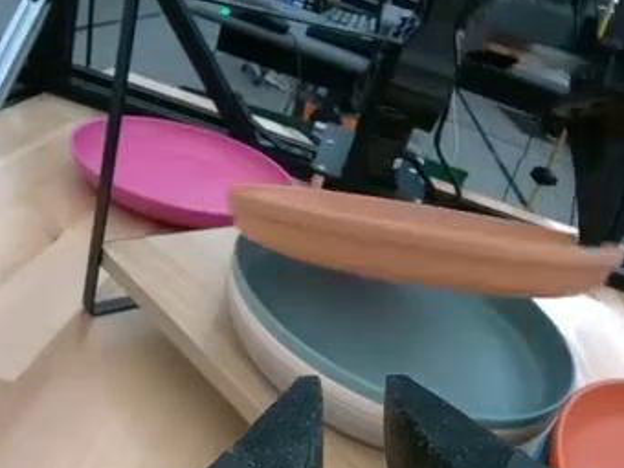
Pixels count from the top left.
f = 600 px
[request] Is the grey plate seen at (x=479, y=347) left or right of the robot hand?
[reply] Right.
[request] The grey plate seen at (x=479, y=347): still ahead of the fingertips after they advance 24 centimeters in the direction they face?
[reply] No.
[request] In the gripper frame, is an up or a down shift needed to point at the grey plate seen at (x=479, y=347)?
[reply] Down.
